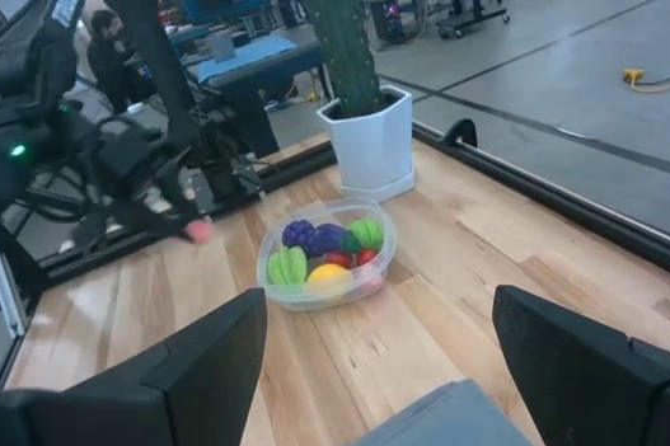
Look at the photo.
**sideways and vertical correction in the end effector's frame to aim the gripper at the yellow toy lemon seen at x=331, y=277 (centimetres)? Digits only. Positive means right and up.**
-2.4, -15.5

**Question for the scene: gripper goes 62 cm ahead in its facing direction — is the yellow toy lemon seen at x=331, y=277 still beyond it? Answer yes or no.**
No

